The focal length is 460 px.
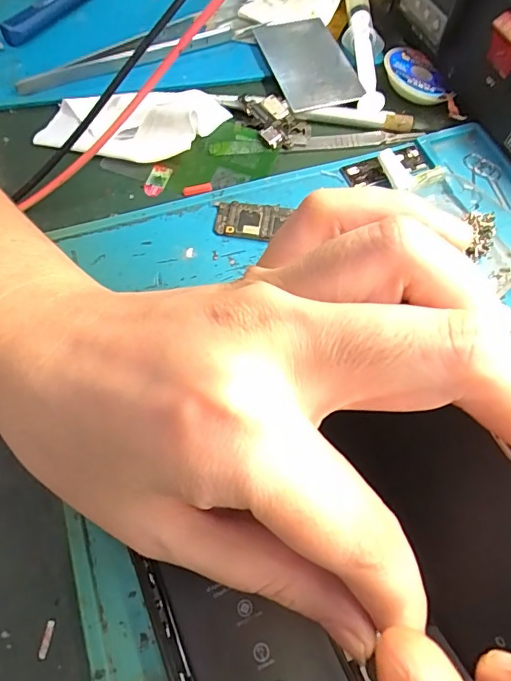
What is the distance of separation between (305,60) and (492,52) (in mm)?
101

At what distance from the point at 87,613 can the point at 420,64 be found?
0.310 meters

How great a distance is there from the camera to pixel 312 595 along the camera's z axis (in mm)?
118

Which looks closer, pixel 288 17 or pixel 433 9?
pixel 433 9

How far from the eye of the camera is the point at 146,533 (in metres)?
0.117

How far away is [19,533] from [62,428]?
81 millimetres

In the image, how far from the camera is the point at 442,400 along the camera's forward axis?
0.323 feet

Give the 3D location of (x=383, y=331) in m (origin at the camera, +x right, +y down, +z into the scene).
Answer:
(0.026, -0.002, 0.096)

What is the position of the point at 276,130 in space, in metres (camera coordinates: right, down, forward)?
(0.011, -0.113, 0.244)

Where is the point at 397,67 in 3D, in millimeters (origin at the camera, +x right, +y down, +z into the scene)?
(78, -151, 250)

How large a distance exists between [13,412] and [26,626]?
3.19 inches

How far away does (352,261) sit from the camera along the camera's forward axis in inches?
4.22

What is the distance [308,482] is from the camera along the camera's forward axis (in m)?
0.097

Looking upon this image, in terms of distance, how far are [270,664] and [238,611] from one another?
17 millimetres

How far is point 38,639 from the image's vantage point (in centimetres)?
15.2

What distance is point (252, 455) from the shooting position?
93 mm

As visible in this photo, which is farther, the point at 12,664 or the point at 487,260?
the point at 487,260

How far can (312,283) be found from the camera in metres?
0.111

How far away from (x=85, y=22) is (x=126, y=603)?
32.9 centimetres

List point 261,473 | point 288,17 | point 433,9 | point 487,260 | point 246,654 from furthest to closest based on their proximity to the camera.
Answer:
point 288,17, point 433,9, point 487,260, point 246,654, point 261,473

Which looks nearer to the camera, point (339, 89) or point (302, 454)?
point (302, 454)

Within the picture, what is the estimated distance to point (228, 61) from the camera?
27.1 cm

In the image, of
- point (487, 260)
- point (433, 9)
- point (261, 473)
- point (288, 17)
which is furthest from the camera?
point (288, 17)
